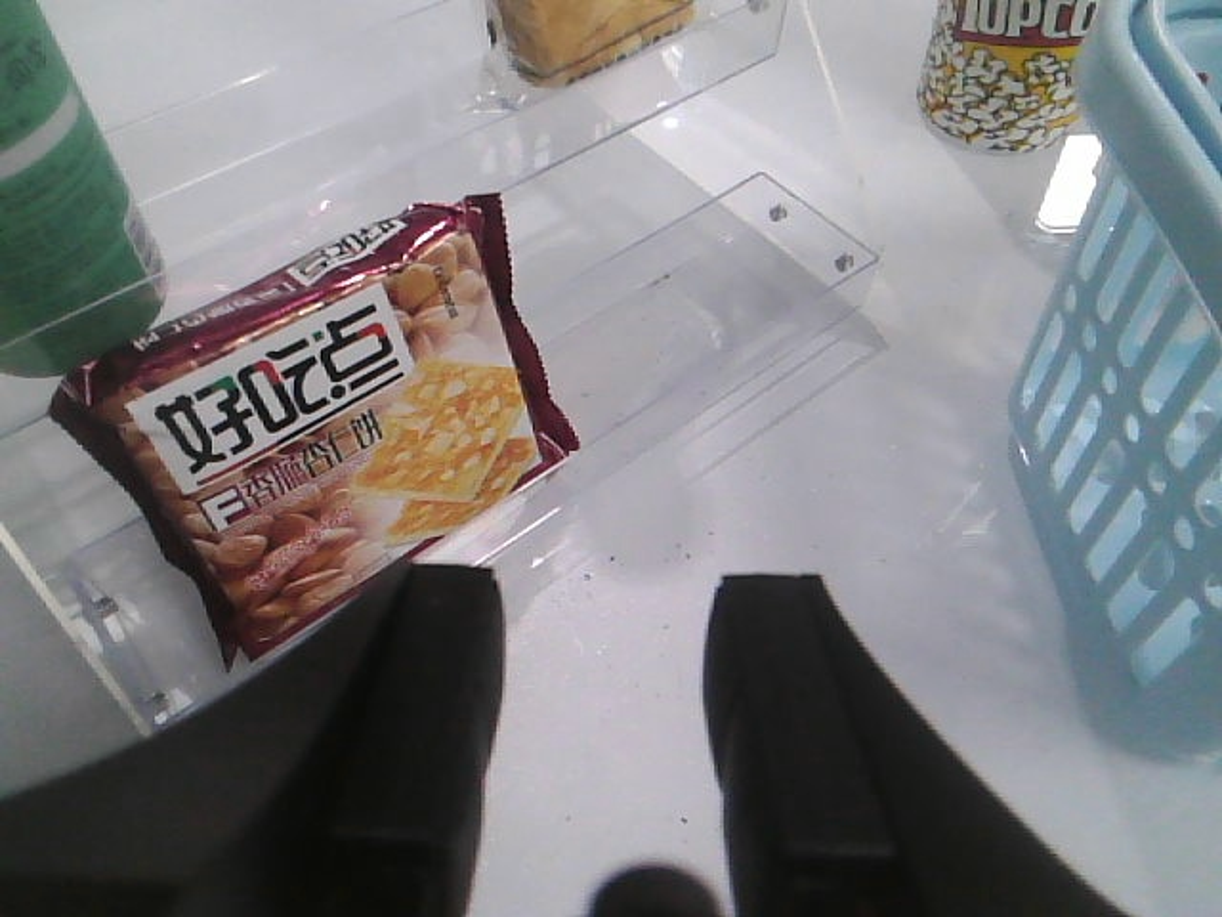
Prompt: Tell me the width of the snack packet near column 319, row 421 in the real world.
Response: 13.6 centimeters, roughly.

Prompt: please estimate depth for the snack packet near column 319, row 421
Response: The depth is 29.3 centimeters.

